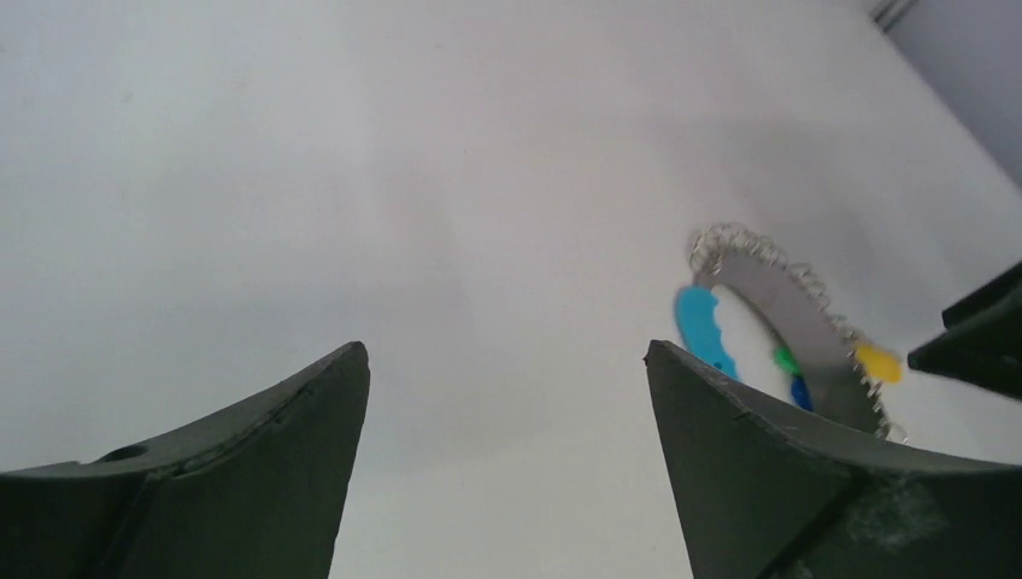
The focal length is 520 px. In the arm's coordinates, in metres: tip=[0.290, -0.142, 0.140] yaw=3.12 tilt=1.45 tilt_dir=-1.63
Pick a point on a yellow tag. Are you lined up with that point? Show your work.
Yellow tag: at (881, 364)
Where the gripper would land if lowered straight down: (433, 466)
Error right in the image ~ 0.326 m
Error up in the image ~ 0.093 m
Image right, in the arm's axes = (cos(yaw), sin(yaw)) = (cos(3.12), sin(3.12)) = (-1.000, 0.022)
Image up, in the arm's axes = (-sin(yaw), cos(yaw)) = (-0.022, -1.000)
Move = error right * image right + error up * image up = 0.326 * (-1.000, 0.022) + 0.093 * (-0.022, -1.000) = (-0.328, -0.086) m
New position = tip + move = (0.290, -0.142) + (-0.328, -0.086) = (-0.038, -0.228) m
Distance to move = sqrt((-0.328)**2 + (-0.086)**2) = 0.339 m
Lined up (within 0.02 m)? 0.339 >= 0.02, so no
